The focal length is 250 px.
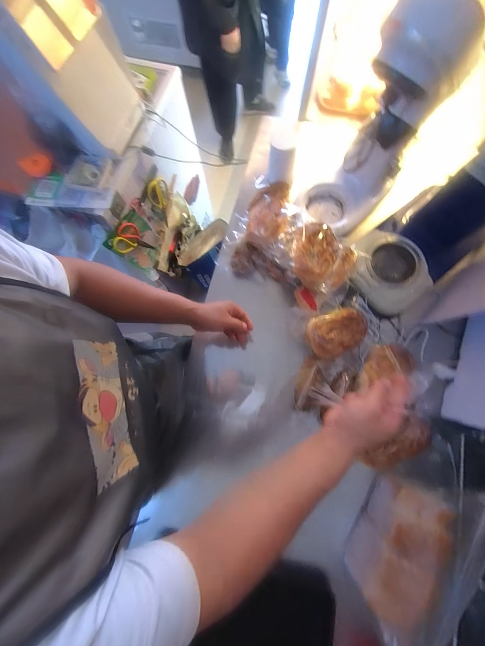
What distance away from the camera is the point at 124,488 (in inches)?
11.54

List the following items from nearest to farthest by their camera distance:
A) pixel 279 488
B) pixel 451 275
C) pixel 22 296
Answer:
pixel 22 296 → pixel 279 488 → pixel 451 275

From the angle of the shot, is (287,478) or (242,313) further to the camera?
(242,313)

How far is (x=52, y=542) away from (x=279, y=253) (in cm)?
58.2

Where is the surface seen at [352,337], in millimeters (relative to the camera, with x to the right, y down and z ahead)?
(266, 32, 612)

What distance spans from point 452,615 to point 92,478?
1.804ft

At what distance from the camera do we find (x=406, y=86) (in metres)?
0.425

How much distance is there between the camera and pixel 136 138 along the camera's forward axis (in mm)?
763

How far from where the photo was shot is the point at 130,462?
32.1 cm

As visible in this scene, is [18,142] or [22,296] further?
[18,142]

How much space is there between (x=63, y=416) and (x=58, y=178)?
0.815 meters

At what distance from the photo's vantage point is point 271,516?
324mm

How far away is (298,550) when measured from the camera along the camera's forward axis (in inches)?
25.49

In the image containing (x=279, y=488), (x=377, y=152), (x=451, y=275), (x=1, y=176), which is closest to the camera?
(x=279, y=488)

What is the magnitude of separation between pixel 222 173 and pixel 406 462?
175.8cm

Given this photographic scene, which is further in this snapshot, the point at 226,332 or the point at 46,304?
the point at 226,332

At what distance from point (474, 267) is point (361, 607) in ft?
2.656

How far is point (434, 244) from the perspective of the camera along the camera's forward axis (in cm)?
64.0

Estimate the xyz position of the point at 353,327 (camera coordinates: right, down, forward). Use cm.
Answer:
(27.1, 0.9, 61.5)

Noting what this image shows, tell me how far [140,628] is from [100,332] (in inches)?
11.52

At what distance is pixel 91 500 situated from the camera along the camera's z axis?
0.248 meters

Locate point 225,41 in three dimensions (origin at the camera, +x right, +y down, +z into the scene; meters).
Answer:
(-0.081, -1.341, 1.125)

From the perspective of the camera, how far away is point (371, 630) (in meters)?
0.531
